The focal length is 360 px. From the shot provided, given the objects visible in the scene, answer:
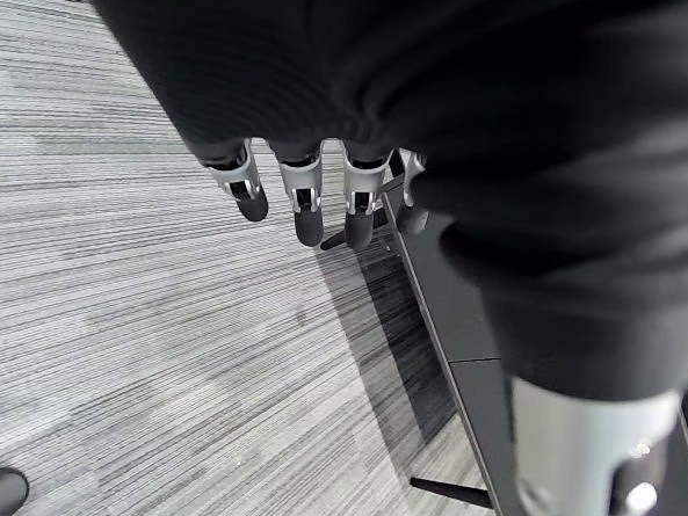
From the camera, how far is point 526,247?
6.4 centimetres

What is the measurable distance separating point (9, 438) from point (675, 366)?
24.80 inches

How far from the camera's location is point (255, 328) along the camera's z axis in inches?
27.64

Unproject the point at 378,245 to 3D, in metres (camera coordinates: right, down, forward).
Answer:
(0.094, -0.033, 0.975)

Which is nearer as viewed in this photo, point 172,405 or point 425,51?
point 425,51

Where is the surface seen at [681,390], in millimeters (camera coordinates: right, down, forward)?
(65, 25, 68)

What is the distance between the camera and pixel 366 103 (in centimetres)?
7.1

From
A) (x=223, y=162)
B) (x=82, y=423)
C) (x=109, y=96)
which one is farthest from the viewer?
(x=109, y=96)

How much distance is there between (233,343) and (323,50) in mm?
661

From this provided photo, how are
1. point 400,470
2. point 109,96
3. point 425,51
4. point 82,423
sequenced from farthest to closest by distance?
point 400,470, point 109,96, point 82,423, point 425,51

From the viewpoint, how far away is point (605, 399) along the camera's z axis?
6.9 centimetres

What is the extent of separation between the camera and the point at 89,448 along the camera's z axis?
1.572ft

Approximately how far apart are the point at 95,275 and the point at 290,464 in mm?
476

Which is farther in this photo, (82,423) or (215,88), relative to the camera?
(82,423)

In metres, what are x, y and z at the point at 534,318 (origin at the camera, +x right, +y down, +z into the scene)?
(0.036, 0.012, 0.069)

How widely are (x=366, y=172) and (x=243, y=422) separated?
62.1 cm

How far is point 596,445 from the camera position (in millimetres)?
73

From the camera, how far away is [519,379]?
8.2 cm

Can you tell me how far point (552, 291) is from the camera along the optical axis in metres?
0.063

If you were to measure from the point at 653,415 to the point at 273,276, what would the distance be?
2.364ft

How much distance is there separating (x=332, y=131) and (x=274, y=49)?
0.022 meters

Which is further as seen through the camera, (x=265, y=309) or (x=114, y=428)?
(x=265, y=309)

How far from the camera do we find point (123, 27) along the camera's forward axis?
66 mm
